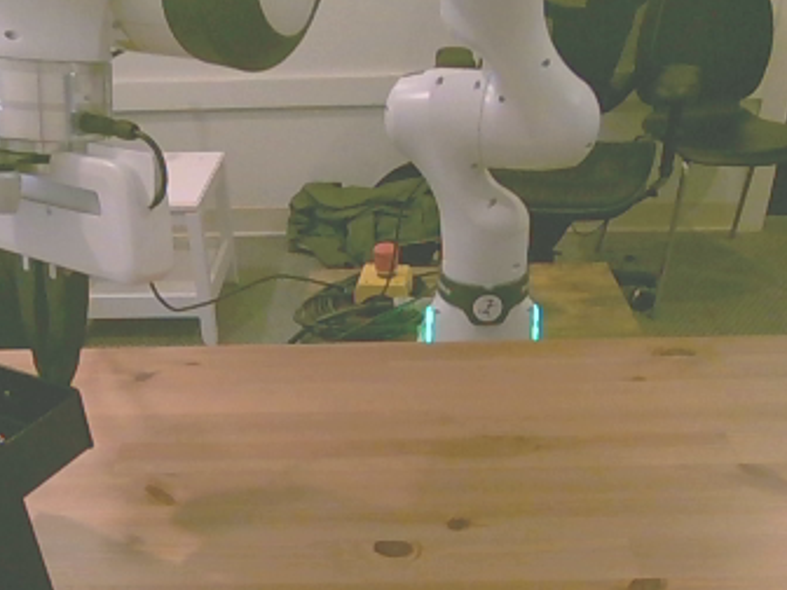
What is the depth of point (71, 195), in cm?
56.4
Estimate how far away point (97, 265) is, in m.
0.57
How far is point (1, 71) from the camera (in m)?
0.53
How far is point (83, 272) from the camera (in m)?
0.61
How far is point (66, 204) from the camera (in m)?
0.56
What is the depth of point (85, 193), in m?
0.56
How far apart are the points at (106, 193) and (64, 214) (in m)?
0.04
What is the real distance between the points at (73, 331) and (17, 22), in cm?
19.8
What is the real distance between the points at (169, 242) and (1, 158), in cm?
11.6
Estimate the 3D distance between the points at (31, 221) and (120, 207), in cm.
8.4
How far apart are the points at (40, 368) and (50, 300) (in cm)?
5.4
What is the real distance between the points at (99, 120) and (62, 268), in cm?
10.1
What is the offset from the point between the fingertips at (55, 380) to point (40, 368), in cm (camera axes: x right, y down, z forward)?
-0.6, -0.8, -1.2
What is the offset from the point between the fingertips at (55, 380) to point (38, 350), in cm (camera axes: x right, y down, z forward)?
-0.6, -2.0, -1.7
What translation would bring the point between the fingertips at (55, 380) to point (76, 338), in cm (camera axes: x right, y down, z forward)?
1.9, -2.9, -1.4
